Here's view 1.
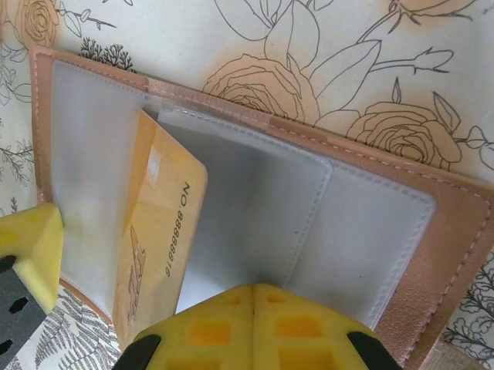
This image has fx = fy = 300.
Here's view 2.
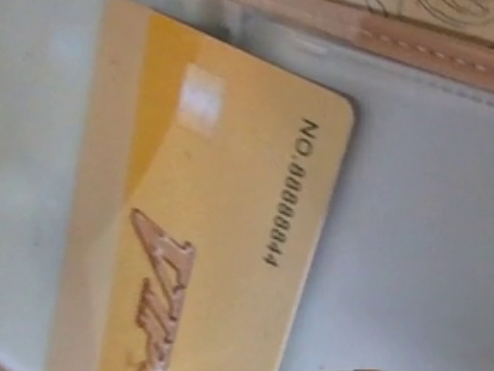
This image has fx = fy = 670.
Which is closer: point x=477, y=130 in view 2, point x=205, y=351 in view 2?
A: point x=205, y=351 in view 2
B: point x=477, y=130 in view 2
B
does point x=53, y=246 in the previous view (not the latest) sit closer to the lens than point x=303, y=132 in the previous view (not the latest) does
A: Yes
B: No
B
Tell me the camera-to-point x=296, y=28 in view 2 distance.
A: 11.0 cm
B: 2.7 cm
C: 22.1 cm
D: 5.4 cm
A
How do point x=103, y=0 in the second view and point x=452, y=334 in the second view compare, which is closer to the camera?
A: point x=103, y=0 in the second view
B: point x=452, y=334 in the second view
B
